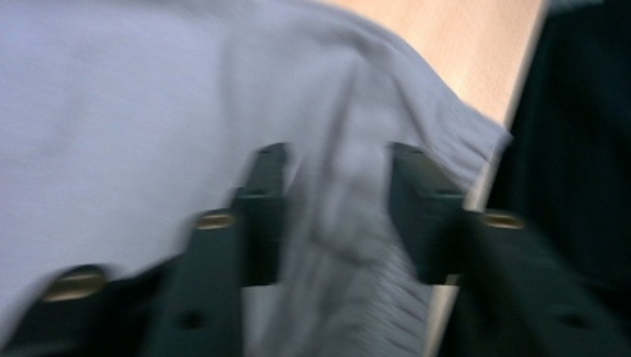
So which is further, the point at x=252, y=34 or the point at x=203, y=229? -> the point at x=252, y=34
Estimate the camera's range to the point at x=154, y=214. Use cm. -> ~12.1 cm
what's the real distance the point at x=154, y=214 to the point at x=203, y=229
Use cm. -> ~6.0 cm
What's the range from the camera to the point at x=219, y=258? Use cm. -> ~6.4 cm
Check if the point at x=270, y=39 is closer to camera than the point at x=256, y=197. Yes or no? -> no
